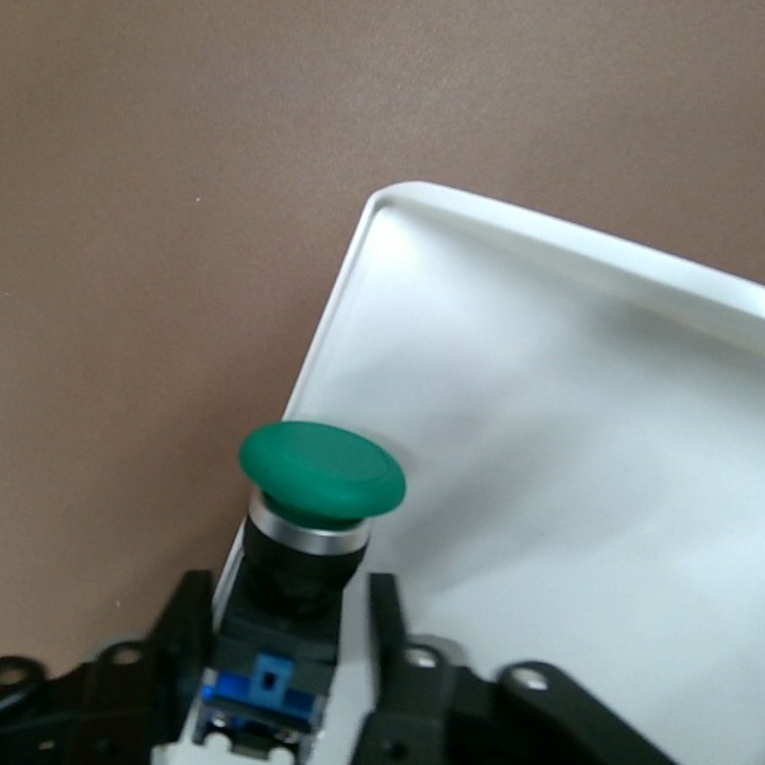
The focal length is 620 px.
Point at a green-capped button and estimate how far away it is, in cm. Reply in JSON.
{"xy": [324, 477], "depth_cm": 13.9}
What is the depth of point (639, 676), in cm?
18.2
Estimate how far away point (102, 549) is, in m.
0.269
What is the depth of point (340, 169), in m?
0.225
